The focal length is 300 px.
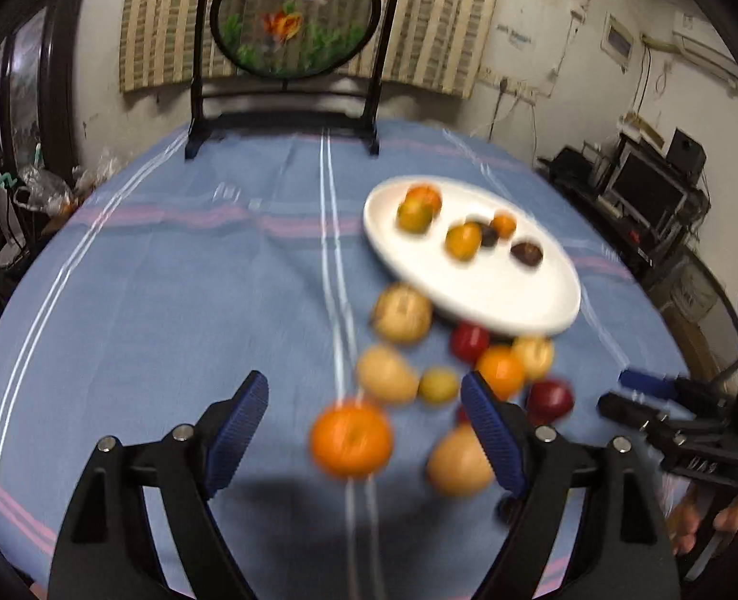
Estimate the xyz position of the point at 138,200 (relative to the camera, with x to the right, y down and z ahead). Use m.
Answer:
(-0.302, -0.129, 0.282)

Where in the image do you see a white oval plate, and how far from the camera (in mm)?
[515, 296], 279 mm

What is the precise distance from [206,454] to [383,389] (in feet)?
0.39

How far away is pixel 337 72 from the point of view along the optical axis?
0.88m

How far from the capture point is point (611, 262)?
386 millimetres

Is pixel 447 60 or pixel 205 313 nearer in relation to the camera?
pixel 205 313

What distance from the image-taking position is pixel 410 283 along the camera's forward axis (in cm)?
22.1

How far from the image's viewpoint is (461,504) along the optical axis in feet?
0.47

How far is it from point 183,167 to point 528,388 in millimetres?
532

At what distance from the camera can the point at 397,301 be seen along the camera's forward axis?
0.706 ft

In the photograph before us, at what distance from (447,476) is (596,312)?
0.990 ft

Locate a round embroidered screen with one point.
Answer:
(291, 33)

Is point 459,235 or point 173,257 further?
point 459,235

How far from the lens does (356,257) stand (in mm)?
280

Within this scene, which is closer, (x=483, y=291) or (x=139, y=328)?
(x=139, y=328)

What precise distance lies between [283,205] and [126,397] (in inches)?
10.39

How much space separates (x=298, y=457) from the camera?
0.498 feet

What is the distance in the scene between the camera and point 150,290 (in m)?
0.20

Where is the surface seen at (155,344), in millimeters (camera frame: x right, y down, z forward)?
(-159, 34, 176)
